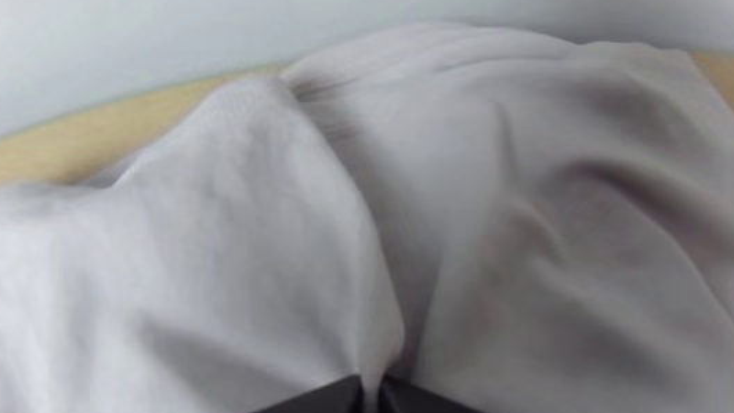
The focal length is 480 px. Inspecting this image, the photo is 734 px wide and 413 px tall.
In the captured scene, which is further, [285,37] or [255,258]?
[285,37]

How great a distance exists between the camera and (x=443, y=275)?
5.11 inches

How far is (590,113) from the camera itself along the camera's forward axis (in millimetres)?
159

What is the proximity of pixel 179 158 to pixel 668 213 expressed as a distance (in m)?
0.165

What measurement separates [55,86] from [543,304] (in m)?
0.235

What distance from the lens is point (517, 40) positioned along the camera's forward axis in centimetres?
18.0

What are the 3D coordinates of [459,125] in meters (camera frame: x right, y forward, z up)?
(0.030, 0.155, 0.027)

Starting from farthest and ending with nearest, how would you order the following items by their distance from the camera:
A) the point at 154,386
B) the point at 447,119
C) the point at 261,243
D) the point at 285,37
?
the point at 285,37
the point at 447,119
the point at 261,243
the point at 154,386

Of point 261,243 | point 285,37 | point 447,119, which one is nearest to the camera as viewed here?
point 261,243

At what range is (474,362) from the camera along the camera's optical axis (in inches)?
4.64

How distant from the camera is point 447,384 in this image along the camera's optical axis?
11.4cm

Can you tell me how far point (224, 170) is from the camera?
0.144m

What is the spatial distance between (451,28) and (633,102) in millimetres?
79

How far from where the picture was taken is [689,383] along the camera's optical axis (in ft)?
0.367

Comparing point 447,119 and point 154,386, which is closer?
point 154,386

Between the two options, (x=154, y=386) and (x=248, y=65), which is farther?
(x=248, y=65)

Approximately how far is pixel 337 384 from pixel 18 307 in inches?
4.60

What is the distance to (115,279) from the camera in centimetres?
12.8

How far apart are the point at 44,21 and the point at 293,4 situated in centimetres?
11.6

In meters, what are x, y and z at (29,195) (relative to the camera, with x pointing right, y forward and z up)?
(-0.125, 0.147, 0.008)

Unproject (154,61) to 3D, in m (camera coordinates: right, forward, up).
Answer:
(-0.101, 0.207, 0.072)

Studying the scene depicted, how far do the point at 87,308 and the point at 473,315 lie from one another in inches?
4.47

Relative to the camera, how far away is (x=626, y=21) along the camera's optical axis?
0.240 metres
